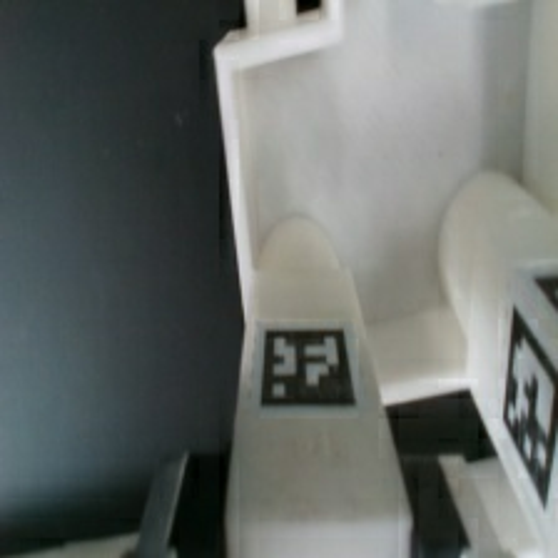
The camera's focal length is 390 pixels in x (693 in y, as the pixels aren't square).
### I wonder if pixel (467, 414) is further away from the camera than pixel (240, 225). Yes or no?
yes

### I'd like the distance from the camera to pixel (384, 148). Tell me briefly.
Estimated at 140 millimetres.

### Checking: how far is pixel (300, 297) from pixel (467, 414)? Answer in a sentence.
The distance is about 105 millimetres.

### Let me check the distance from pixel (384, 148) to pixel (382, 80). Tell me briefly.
Roughly 13 millimetres in a straight line.

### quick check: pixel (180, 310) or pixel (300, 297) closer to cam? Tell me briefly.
Going with pixel (300, 297).

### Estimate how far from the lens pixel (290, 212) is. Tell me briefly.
145 millimetres.

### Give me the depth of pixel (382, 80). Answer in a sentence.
It's about 134 millimetres away.

